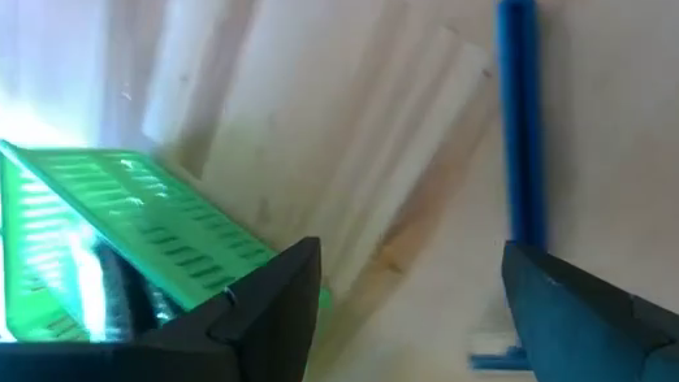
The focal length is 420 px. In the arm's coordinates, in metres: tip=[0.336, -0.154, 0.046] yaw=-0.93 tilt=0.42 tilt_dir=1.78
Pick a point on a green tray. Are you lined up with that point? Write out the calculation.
Green tray: pixel (82, 195)
Where the gripper would land: (449, 226)
Error right in the image ≈ -0.135 m
Error up in the image ≈ 0.008 m
Image right, in the arm's axes = (cos(yaw), sin(yaw)) = (cos(-0.93), sin(-0.93)) = (0.598, -0.802)
Image up, in the arm's axes = (-sin(yaw), cos(yaw)) = (0.802, 0.598)
Move = error right × image right + error up × image up = -0.135 × (0.598, -0.802) + 0.008 × (0.802, 0.598) = (-0.074, 0.113) m
Goal = tip + move = (0.336, -0.154) + (-0.074, 0.113) = (0.262, -0.041) m
Length of the move = √((-0.074)² + 0.113²) = 0.135 m
Lined up (within 0.02 m)? 0.135 ≥ 0.02, so no
